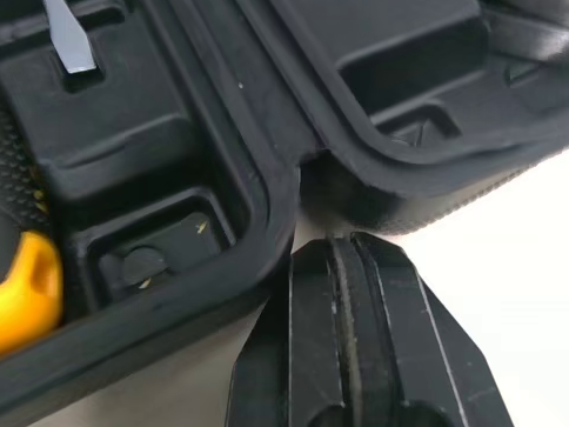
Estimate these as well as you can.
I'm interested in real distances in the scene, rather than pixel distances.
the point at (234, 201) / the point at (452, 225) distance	54 millimeters
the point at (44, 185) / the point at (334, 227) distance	60 millimeters
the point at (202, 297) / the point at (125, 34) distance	66 millimeters
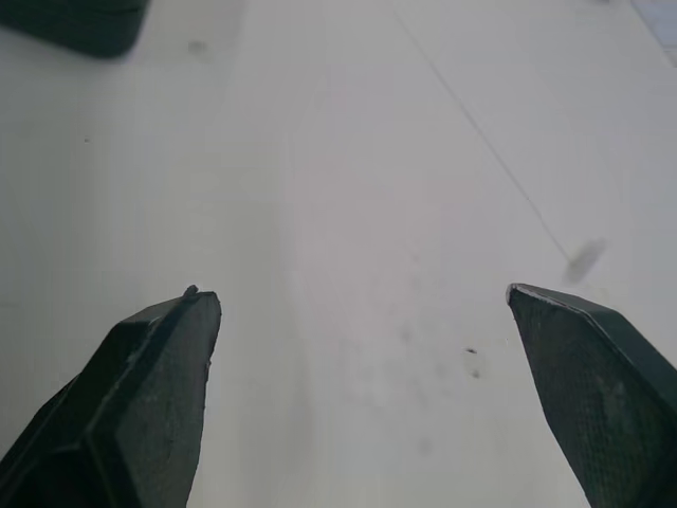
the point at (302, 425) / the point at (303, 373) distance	20 millimeters
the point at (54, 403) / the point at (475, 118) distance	270 millimeters
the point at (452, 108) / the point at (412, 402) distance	183 millimeters
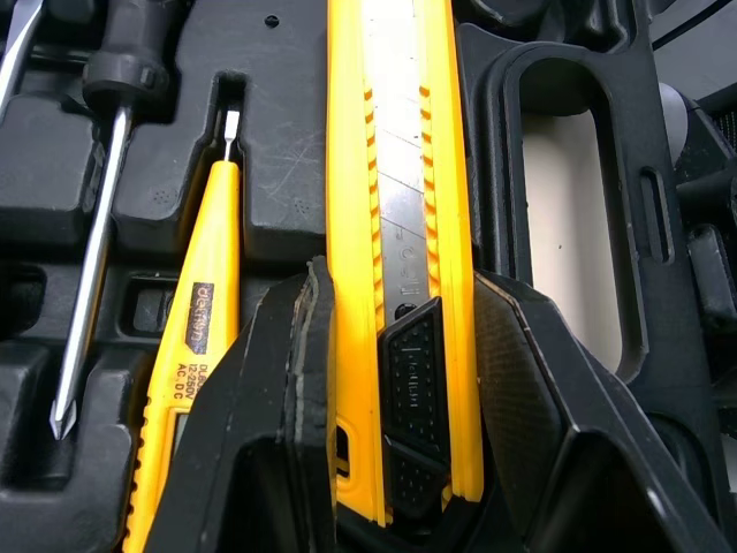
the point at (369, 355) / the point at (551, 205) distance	85 millimeters
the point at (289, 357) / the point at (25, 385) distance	67 millimeters
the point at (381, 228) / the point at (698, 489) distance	92 millimeters
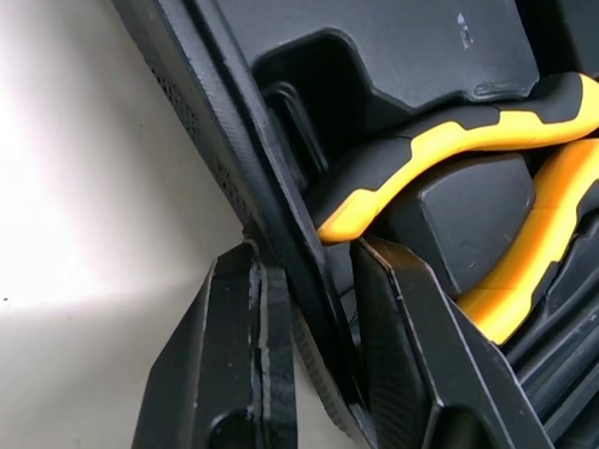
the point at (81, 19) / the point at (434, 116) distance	75 millimeters
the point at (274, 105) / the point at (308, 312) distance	45 millimeters
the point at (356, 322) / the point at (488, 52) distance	70 millimeters
